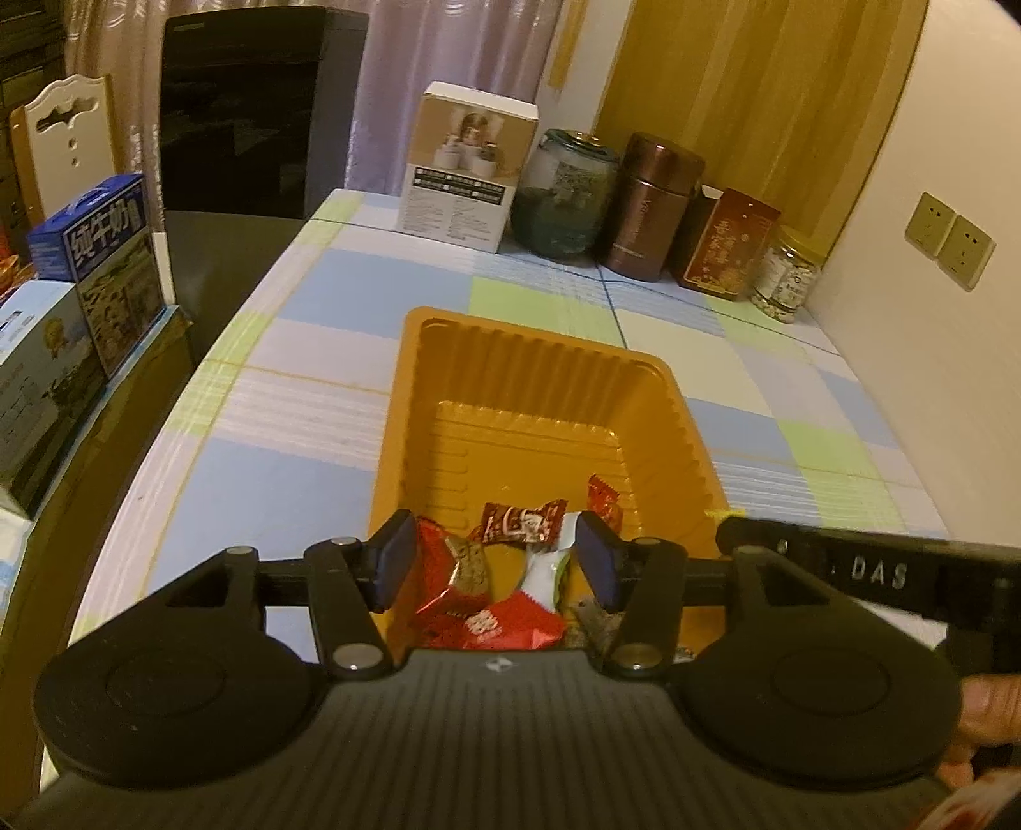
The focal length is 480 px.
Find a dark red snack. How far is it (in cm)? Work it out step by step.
Pixel: (505, 523)
Opposite edges: (481, 522), (561, 522)
Span in the image = 561 − 481 = 80 px
Actual span ≈ 5.0 cm
Distance = focal length × actual span ÷ span in the image = 480 × 5.0 ÷ 80 = 30.0 cm
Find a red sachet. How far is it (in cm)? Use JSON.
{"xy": [455, 574], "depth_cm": 22.9}
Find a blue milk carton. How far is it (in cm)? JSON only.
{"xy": [115, 260], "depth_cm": 55.5}
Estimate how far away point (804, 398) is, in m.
0.528
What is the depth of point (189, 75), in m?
0.521
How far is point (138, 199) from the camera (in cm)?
57.5
